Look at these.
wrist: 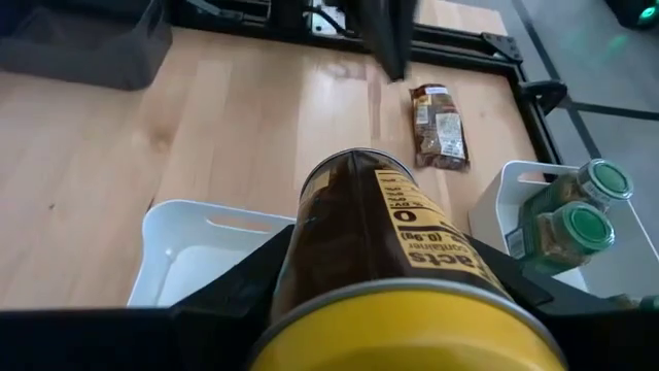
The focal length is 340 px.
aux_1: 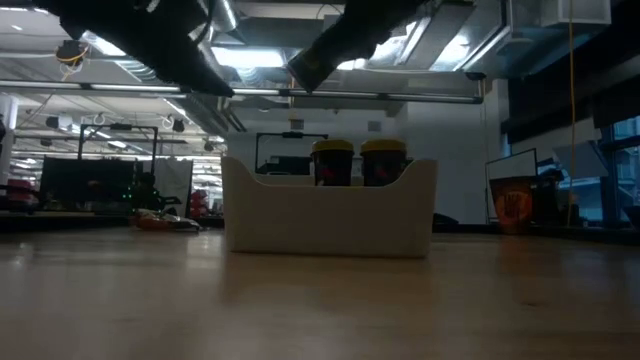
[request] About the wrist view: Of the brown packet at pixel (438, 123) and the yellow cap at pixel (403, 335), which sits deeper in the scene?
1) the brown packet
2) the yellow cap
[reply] 1
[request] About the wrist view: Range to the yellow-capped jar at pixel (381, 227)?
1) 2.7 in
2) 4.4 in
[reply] 1
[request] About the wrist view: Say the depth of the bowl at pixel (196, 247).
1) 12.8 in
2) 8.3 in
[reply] 1
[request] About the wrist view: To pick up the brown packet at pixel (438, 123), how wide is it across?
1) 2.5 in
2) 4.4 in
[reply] 1
